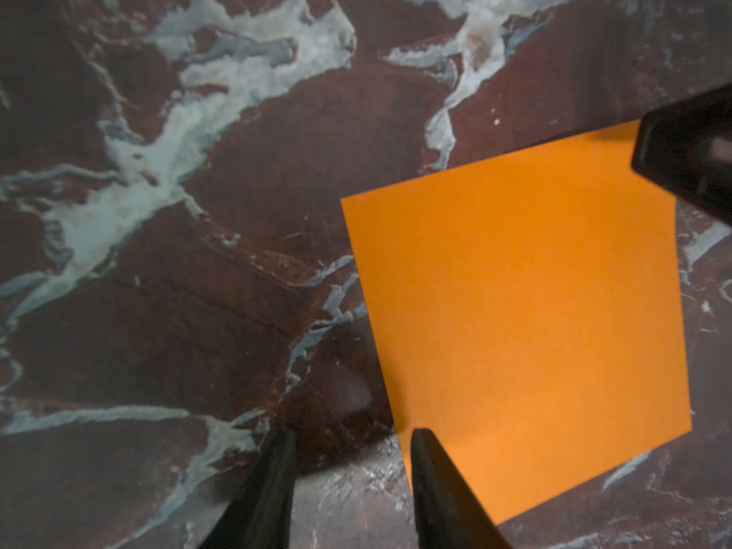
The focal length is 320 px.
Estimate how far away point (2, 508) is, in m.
0.085
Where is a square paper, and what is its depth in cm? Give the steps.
Pixel: (515, 312)
Endpoints: (496, 157), (577, 485)
Span in the image = √((577 − 496)² + (485 − 157)²) = 338 px
Real span ≈ 12.0 cm
Depth = focal length × real span / span in the image = 320 × 12.0 / 338 = 11.4 cm
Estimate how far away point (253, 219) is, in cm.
9.0
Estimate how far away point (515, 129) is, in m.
0.103
